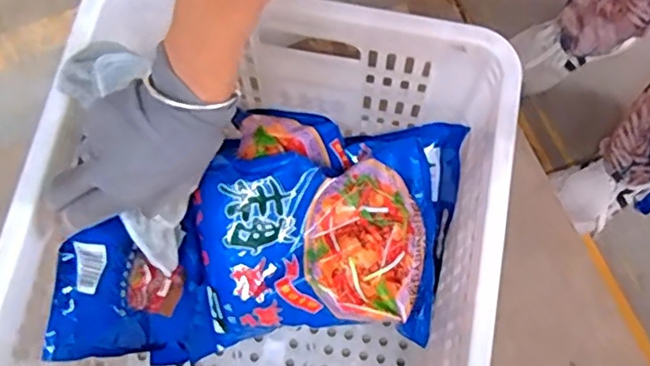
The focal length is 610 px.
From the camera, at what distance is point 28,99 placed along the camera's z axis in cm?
88.7

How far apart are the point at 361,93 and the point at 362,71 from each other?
4.0 centimetres

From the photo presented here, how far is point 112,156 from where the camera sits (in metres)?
0.43

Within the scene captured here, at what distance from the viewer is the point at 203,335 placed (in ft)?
2.23

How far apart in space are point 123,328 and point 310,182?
8.90 inches

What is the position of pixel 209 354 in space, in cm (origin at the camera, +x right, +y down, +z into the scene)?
(-12.9, 19.4, 68.7)

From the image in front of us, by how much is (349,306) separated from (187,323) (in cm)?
18.1

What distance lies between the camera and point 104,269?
51.8cm

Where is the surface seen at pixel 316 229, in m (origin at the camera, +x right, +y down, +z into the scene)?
(-0.008, 0.049, 0.633)

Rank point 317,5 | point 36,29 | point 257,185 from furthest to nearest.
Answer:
point 36,29, point 257,185, point 317,5

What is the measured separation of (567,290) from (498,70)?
0.37 m

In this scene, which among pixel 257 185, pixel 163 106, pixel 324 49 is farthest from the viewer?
pixel 257 185

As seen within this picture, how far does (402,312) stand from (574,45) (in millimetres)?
534

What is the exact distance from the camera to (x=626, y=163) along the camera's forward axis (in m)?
0.81

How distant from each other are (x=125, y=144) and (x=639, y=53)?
817 mm

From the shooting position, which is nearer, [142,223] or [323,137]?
[142,223]

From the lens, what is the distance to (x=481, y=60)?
1.661 ft

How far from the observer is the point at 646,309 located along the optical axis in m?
0.84

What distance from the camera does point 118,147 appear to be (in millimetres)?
426

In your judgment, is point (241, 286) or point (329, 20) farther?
point (241, 286)

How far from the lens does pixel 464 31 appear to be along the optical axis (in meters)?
0.50

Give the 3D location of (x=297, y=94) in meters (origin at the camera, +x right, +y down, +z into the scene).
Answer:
(-0.027, -0.088, 0.634)

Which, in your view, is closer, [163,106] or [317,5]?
[163,106]
